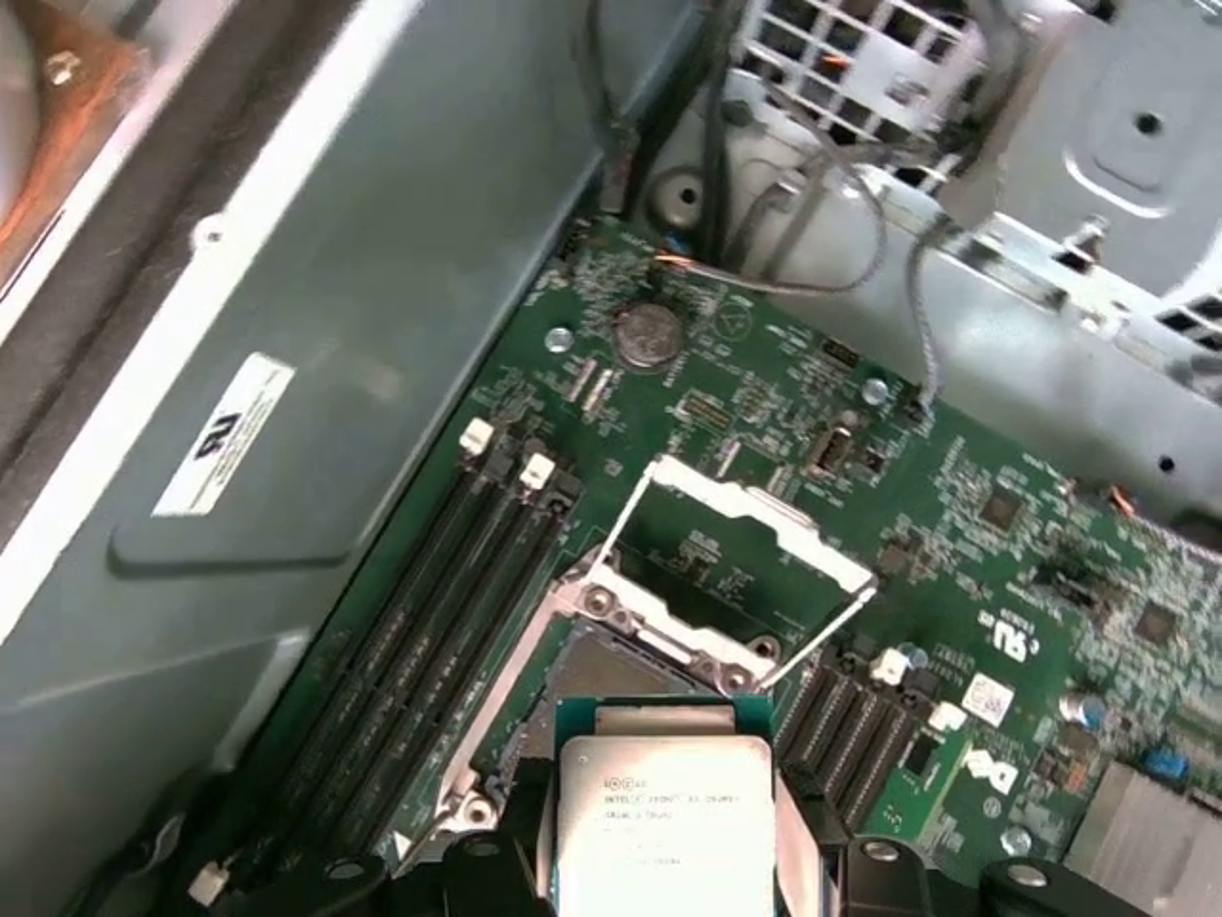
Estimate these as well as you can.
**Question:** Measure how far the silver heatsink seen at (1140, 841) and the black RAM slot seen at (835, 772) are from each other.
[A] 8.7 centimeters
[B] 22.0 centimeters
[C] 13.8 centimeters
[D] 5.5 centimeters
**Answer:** [A]

